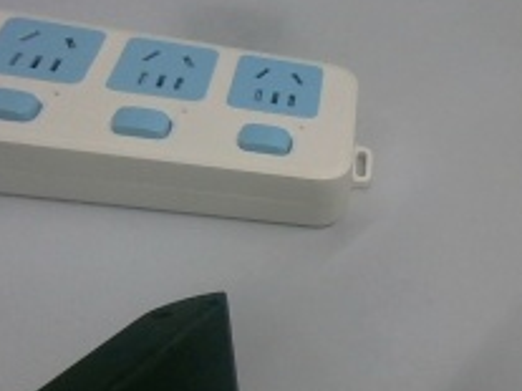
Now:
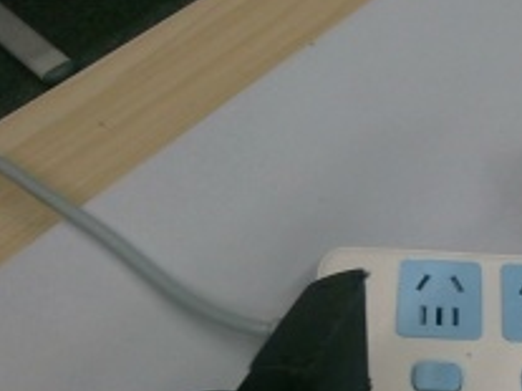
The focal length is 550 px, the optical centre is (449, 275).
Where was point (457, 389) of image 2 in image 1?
[28, 117]
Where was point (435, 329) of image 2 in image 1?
[25, 70]
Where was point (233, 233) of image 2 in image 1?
out of view
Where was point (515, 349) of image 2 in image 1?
[116, 95]
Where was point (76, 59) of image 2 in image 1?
out of view
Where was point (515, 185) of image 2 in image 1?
[208, 28]
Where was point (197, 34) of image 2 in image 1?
out of view
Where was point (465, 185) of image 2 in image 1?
[153, 20]
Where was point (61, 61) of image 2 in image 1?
out of view
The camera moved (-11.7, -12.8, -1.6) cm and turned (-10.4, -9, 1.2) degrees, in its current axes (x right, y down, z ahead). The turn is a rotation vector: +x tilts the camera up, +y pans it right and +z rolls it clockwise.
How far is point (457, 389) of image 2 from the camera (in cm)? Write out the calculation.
Same point in image 1: (28, 117)
Lens distortion: small
Corrected for the turn = (28, 117) rotated by (10.4, 9, -1.2) degrees = (125, 32)
Disparity in y = 32 - 389 = -357 px
Pixels from centre = 32 - 275 = -243 px
Depth = (focal length * move down - pixels from centre * move ahead) / disparity = (550 * (-12.8) - (-243) * (-1.6)) / (-357) = (-7040 - 388.8) / (-357) = -7428.8 / (-357) = 20.8 cm
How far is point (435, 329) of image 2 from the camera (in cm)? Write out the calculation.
Same point in image 1: (25, 70)
Lens distortion: too large to triangulate
Estimated depth: about 21.6 cm
